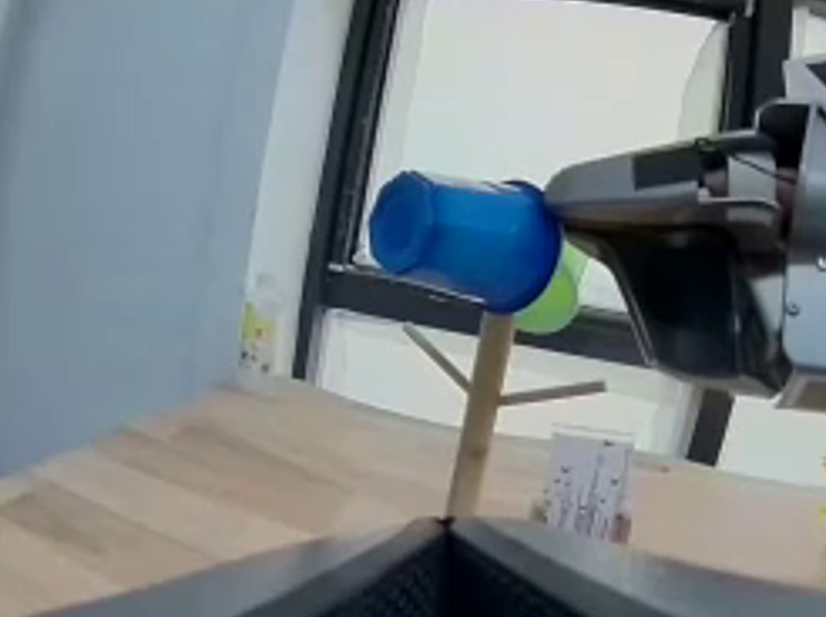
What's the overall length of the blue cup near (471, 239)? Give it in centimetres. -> 9.4 centimetres
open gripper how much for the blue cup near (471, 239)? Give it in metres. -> 0.052 metres
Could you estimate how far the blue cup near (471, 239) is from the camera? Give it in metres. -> 0.229 metres
